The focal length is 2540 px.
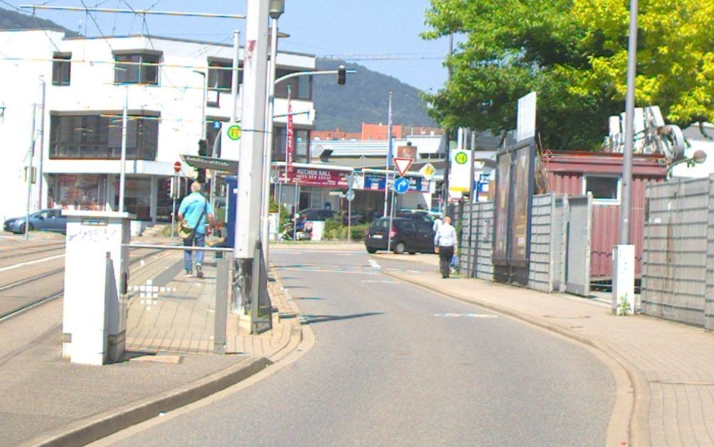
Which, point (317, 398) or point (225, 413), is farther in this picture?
point (317, 398)

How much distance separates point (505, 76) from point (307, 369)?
4753cm

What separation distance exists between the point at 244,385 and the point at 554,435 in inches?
198

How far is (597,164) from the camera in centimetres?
5949

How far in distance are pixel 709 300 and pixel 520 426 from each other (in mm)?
18305

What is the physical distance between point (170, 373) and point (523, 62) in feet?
168

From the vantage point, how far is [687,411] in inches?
761

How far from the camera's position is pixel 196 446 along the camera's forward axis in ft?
54.8

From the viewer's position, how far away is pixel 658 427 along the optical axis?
58.3 feet

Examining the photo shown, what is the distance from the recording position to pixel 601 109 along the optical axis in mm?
72382

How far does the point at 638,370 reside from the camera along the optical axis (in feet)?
82.6

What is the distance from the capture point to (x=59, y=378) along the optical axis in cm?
2035

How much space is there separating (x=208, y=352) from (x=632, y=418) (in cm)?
608

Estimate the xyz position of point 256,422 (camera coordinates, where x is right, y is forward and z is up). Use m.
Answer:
(-0.73, 18.59, -1.45)

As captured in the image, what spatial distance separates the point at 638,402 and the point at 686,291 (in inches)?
686

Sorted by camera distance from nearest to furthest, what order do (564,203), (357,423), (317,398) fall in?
(357,423) < (317,398) < (564,203)

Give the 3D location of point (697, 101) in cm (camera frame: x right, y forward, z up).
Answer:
(937, 7022, 333)

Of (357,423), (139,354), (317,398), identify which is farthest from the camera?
(139,354)

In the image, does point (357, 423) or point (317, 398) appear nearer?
point (357, 423)

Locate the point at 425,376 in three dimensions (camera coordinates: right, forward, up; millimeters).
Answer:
(641, 23952, -1427)

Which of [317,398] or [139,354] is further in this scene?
[139,354]

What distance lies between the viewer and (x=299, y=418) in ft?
62.2

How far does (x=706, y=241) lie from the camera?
121ft
